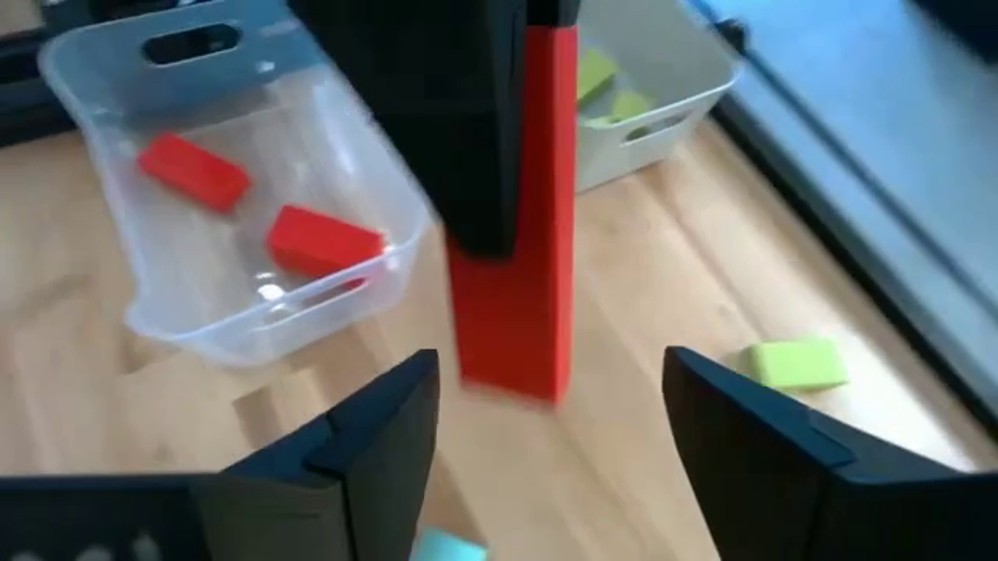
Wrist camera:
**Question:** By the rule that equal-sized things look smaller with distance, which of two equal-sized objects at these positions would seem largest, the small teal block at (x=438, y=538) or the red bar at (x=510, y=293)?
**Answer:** The red bar

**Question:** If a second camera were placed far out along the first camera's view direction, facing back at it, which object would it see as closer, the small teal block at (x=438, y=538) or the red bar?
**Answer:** The small teal block

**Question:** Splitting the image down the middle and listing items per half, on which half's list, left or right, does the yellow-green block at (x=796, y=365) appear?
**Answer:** Right

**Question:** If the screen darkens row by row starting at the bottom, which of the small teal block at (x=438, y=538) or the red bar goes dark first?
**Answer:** The small teal block

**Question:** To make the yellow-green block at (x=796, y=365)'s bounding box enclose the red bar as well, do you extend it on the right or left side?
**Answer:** Left

